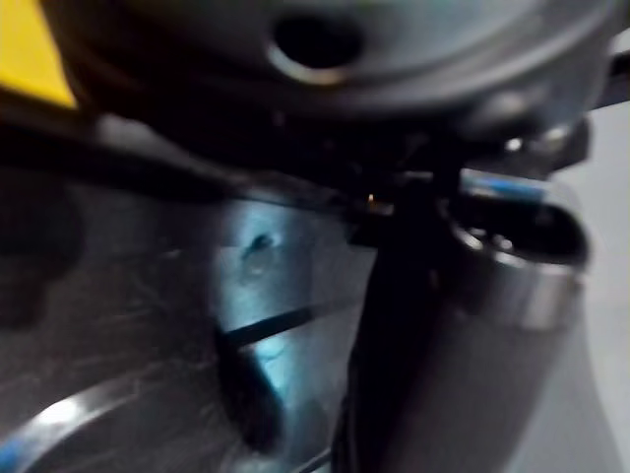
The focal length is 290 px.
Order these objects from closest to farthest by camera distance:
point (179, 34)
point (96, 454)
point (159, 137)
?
point (179, 34), point (159, 137), point (96, 454)

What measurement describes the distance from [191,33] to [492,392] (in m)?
0.07

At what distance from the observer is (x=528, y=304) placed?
38mm

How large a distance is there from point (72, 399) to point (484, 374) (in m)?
0.10

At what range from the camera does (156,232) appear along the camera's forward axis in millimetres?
75

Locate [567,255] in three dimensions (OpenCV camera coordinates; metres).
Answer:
(0.031, 0.000, 0.038)

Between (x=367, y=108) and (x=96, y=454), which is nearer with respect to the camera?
(x=367, y=108)

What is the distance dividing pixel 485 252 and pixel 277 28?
0.04m

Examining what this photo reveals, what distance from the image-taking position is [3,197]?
47 mm

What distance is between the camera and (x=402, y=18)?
37mm

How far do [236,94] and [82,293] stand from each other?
0.197ft

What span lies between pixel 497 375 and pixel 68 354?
0.306ft

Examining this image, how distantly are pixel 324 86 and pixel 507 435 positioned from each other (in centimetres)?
6.1

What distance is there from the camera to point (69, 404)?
2.96 inches

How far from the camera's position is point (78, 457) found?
77mm

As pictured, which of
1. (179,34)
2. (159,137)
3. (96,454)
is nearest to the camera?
(179,34)

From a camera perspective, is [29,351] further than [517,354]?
Yes

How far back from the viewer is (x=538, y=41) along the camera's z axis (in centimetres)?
3.9

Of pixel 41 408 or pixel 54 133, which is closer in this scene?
pixel 54 133

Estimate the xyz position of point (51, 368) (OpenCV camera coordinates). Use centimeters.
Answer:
(-6.7, 2.8, 7.0)

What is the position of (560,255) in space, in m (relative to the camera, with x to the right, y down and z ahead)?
(0.031, 0.000, 0.039)

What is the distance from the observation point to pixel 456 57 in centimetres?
4.1

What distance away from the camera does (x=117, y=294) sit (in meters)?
0.07
